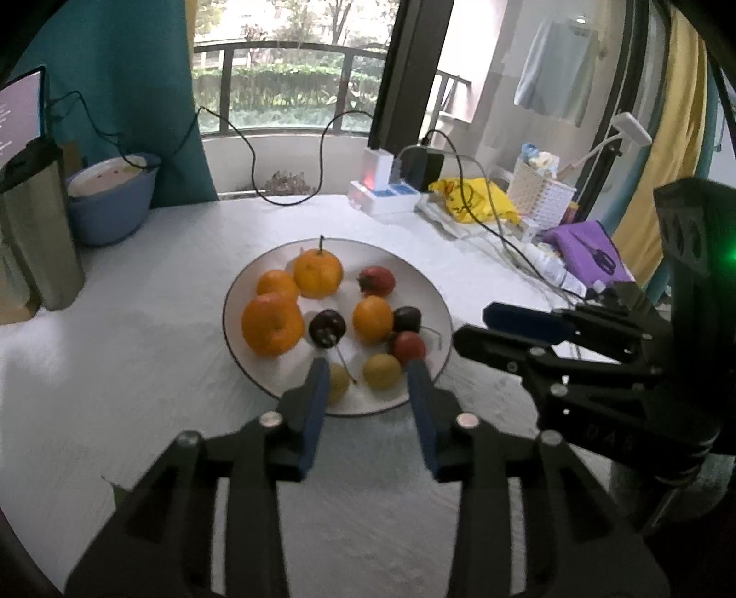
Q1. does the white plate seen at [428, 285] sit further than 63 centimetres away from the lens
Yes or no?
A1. no

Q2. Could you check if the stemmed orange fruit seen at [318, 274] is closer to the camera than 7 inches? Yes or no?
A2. no

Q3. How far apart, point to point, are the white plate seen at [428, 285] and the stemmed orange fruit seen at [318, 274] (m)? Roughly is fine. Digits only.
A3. 0.10

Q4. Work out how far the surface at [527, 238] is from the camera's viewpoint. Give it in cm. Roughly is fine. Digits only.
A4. 42

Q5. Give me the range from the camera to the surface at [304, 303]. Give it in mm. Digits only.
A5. 240

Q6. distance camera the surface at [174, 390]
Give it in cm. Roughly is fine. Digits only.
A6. 16

